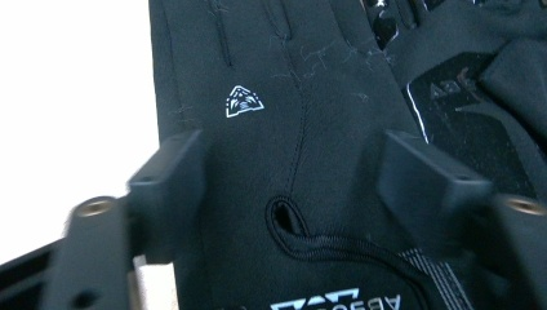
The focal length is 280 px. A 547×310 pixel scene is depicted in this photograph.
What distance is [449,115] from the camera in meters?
0.12

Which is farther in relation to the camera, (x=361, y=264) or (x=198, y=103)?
(x=198, y=103)

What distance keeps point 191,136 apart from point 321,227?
5.3 cm

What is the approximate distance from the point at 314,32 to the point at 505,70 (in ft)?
0.29

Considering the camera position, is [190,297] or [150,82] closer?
[190,297]

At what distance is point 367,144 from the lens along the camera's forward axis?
0.11 metres

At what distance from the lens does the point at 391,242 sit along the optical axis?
93 millimetres

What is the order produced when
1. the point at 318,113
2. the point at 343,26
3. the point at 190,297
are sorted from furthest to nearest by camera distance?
the point at 343,26 → the point at 318,113 → the point at 190,297

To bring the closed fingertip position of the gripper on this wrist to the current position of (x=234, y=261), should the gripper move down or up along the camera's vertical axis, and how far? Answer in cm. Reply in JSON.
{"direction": "down", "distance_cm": 3.2}

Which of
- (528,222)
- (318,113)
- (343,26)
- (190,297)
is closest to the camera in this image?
(528,222)

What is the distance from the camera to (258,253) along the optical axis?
91 millimetres

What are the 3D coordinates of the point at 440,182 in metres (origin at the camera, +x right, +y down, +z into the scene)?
(0.043, 0.007, 0.072)

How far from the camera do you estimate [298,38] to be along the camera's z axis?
129 mm

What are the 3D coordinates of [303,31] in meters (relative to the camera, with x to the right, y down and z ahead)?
(0.014, -0.058, 0.132)

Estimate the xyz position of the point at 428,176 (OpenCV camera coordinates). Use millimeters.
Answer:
(42, 6, 76)

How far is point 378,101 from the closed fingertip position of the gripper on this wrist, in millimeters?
42

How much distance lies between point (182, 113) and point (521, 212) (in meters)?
0.11

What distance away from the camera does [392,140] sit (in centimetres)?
9.1

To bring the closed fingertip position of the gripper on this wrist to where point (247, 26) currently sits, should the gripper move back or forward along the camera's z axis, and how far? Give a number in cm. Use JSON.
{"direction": "forward", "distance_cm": 2.2}

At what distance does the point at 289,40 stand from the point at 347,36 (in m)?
0.03

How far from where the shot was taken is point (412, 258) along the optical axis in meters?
0.09

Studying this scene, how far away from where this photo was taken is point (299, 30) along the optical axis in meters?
0.13

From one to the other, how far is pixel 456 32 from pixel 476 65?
0.02m

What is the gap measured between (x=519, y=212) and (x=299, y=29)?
0.11 metres

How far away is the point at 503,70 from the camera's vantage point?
126mm

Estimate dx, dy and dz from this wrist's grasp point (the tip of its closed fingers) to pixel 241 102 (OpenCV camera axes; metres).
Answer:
(-0.023, -0.023, 0.002)
